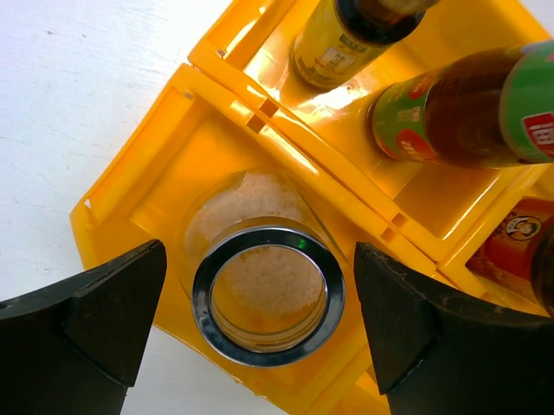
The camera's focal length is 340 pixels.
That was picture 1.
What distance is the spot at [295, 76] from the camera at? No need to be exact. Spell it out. Twenty-three centimetres
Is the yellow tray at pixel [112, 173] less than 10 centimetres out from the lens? No
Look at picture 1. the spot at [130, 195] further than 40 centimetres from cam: No
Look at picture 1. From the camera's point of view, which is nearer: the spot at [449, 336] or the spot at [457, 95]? The spot at [449, 336]
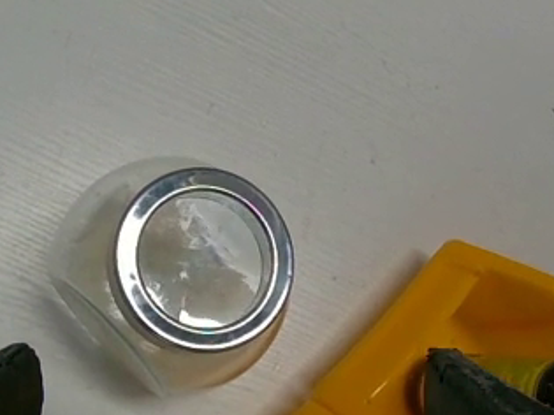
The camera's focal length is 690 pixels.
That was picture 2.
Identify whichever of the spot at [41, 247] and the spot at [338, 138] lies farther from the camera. The spot at [338, 138]
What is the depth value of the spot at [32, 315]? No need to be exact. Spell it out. Thirty-two centimetres
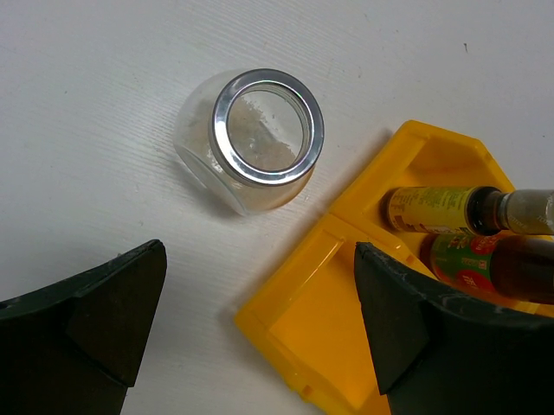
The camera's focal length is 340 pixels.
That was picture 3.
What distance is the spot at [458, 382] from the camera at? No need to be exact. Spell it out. Seven centimetres
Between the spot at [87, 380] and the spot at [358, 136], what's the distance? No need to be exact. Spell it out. Thirty centimetres
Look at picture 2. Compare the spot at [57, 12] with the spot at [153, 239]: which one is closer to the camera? The spot at [153, 239]
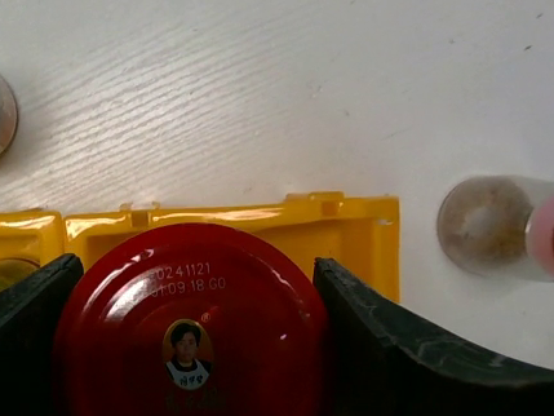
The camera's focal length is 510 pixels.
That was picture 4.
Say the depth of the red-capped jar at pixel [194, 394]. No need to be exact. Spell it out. Ten centimetres
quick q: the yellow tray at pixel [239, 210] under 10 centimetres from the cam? No
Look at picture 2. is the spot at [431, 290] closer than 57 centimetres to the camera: Yes
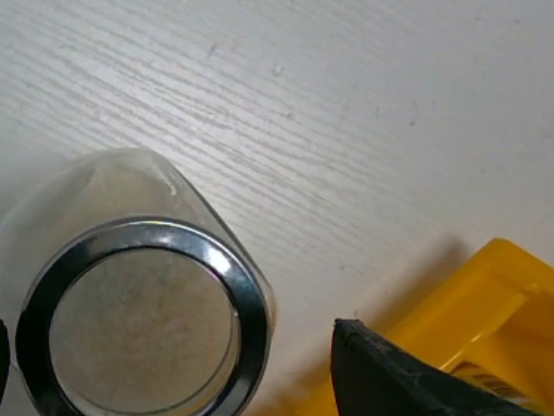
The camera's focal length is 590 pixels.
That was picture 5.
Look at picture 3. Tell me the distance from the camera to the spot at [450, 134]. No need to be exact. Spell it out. Twenty-nine centimetres
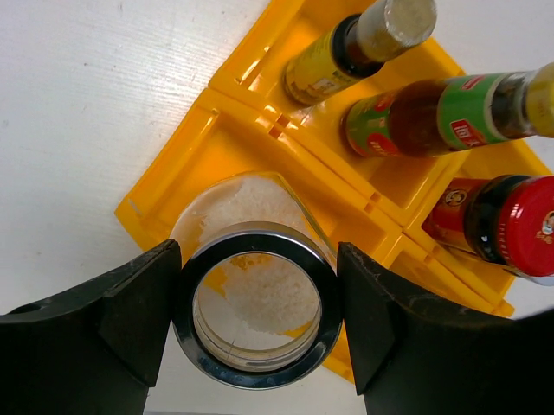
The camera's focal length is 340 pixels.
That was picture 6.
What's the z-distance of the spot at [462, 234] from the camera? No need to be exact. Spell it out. Twenty-five centimetres
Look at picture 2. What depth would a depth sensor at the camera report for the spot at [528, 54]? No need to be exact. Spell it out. Forty-six centimetres
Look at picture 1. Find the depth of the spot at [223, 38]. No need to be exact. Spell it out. Nineteen centimetres
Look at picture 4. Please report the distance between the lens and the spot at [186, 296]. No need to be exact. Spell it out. Ten centimetres
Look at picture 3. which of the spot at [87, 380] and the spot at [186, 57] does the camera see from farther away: The spot at [186, 57]
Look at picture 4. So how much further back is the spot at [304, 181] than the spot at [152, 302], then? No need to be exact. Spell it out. Twenty-two centimetres
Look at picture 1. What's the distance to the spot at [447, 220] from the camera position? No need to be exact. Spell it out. Eighteen centimetres
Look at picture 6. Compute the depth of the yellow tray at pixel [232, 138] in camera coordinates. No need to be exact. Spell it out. Twenty-nine centimetres
